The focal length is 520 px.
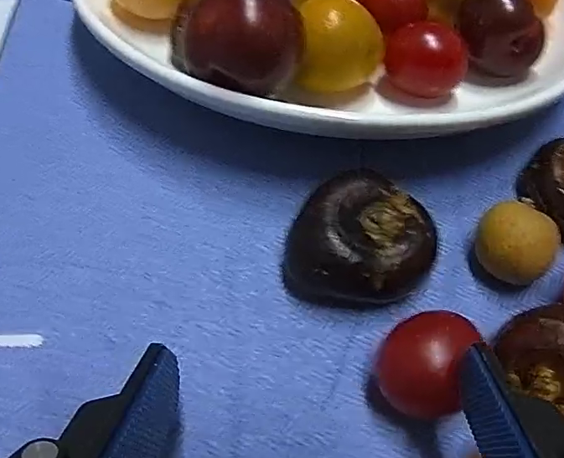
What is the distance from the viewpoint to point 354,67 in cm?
17.4

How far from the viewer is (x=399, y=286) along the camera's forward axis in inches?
5.74

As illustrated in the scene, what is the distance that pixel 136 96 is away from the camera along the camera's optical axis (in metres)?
0.200

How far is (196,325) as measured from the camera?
15.2 centimetres

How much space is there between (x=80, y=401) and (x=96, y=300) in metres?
0.033

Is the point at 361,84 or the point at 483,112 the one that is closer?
the point at 483,112

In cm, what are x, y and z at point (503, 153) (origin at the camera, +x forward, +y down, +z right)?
(19.3, -3.0, 8.9)

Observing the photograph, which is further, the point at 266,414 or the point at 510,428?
the point at 266,414

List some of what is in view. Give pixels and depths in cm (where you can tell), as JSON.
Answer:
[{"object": "red tomato", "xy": [422, 362], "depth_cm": 12.3}, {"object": "dark brown water chestnut", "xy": [557, 362]}, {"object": "blue tablecloth", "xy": [167, 218], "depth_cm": 17.1}, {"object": "small tan fruit", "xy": [517, 243], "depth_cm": 14.9}]

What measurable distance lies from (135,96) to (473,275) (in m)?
0.146

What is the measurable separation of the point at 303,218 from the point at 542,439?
94 millimetres

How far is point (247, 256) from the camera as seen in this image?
16.5 centimetres

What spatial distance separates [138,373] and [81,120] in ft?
0.406

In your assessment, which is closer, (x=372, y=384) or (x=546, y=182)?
(x=372, y=384)

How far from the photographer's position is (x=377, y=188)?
158 mm

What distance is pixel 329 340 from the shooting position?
0.151 m

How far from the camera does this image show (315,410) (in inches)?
5.51

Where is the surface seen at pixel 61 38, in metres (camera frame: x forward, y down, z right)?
(0.218, -0.089, -0.106)
